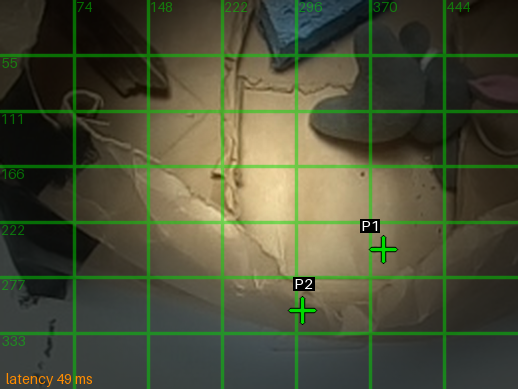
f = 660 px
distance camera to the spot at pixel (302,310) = 172mm
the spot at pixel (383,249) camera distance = 293mm
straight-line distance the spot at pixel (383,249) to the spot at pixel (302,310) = 129mm
